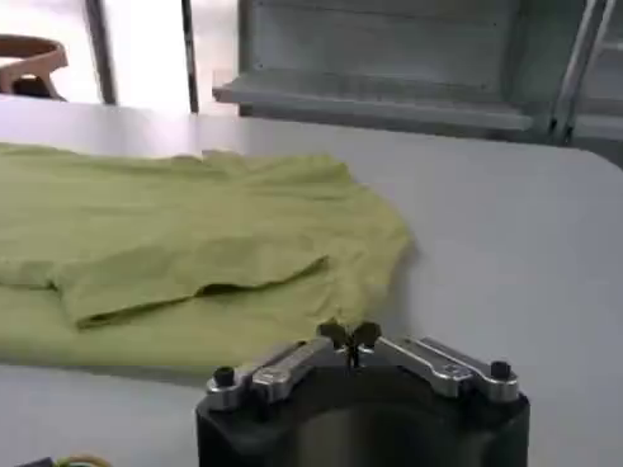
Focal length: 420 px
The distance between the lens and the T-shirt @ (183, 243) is 0.31 meters.
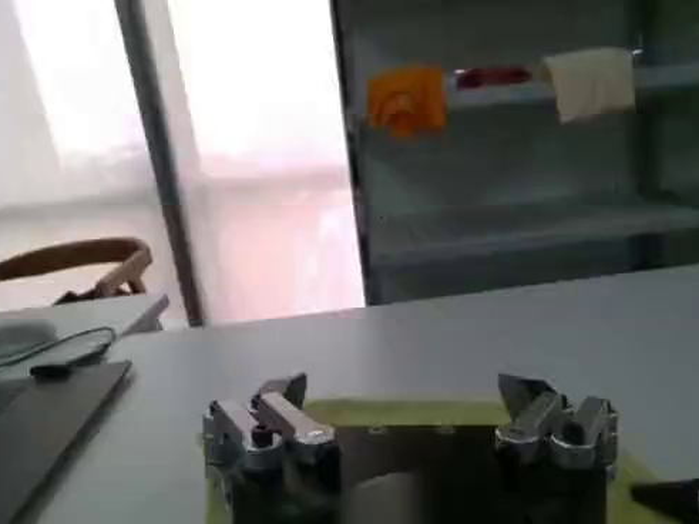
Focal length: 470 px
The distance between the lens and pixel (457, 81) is 1.25 meters.
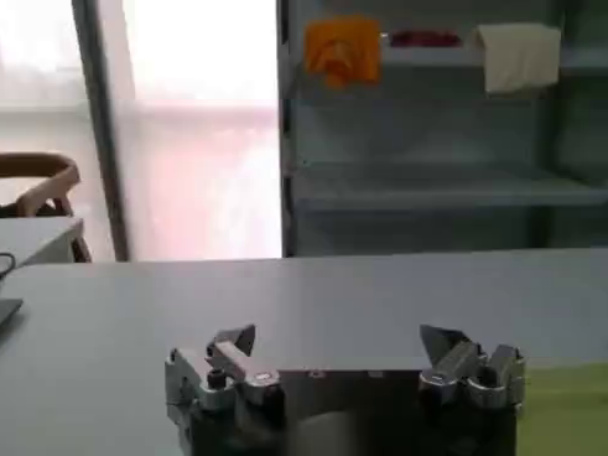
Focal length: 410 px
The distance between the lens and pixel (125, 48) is 1.50 meters.
